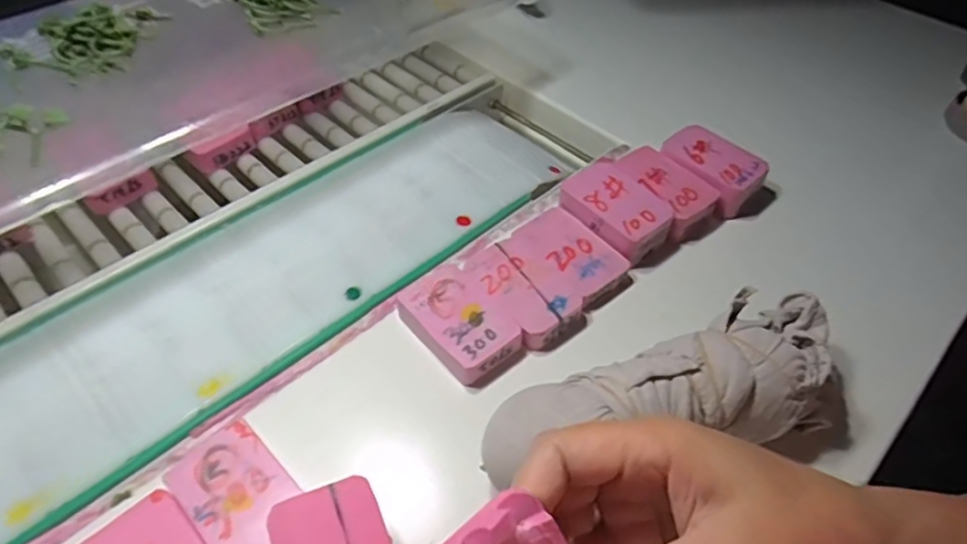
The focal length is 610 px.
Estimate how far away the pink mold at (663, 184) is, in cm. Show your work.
Edges: (627, 153), (687, 236)
Real size: about 7.3 cm
Size in pixels = sqrt((687 - 627)^2 + (236 - 153)^2) = 102 px
Depth = focal length * real size / size in pixels = 610 * 7.3 / 102 = 43.7 cm
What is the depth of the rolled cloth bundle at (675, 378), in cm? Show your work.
Edges: (483, 435), (838, 372)
Real size: about 18.1 cm
Size in pixels = sqrt((838 - 483)^2 + (435 - 372)^2) = 361 px
Depth = focal length * real size / size in pixels = 610 * 18.1 / 361 = 30.6 cm
